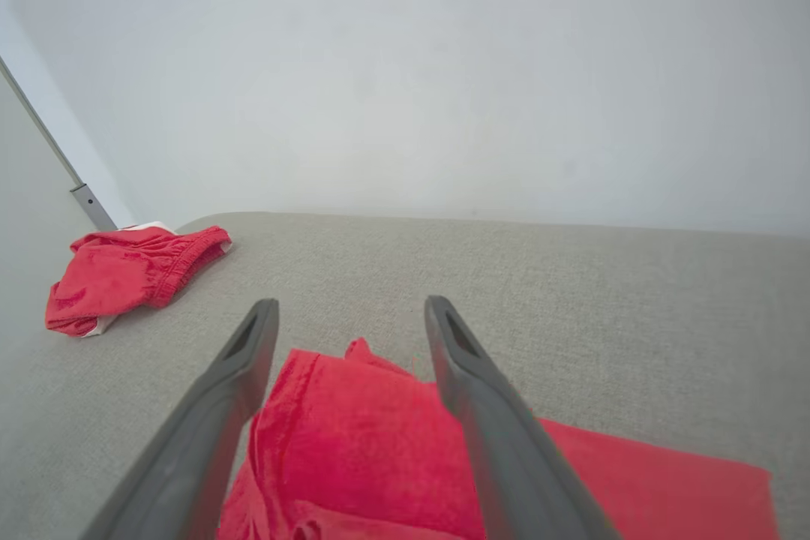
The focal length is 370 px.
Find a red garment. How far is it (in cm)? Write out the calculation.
Location: (133, 265)
Edges: (49, 298), (226, 233)
Size in pixels = √((226 - 49)² + (298 - 233)²) = 189 px
Real size ≈ 19.7 cm
Depth = focal length · real size / size in pixels = 370 · 19.7 / 189 = 38.6 cm
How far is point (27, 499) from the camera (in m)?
0.249
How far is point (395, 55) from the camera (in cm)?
47.1
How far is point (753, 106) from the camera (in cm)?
33.7
